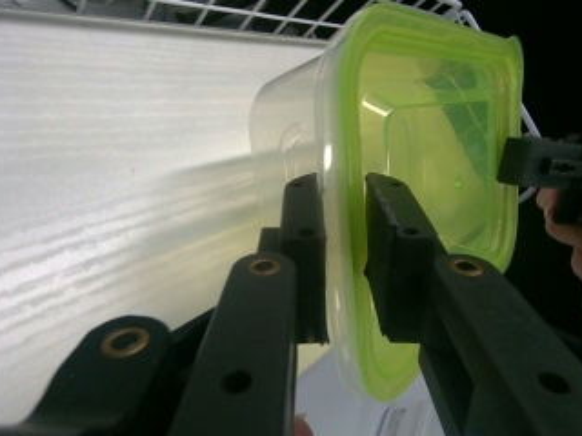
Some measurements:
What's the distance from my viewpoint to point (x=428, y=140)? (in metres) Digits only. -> 0.188
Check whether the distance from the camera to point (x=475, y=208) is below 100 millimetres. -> no
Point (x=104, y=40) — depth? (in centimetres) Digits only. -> 15.1
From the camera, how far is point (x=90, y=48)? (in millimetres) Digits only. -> 147
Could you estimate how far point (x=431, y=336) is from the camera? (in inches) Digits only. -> 3.1
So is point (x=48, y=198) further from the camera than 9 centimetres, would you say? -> yes
